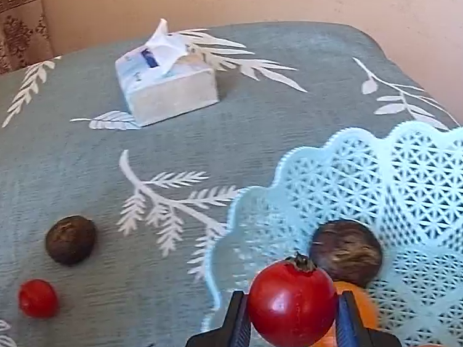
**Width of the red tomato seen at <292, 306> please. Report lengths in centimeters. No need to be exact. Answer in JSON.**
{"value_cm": 3}

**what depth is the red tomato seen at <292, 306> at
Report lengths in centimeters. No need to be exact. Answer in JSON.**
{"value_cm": 11}

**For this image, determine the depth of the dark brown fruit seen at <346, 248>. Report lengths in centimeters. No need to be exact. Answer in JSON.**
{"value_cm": 20}

